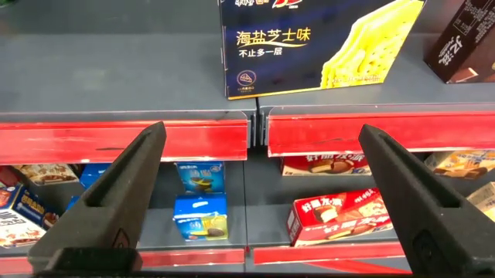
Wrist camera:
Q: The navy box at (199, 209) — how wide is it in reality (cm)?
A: 9.5
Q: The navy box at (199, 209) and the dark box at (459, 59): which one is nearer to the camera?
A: dark box
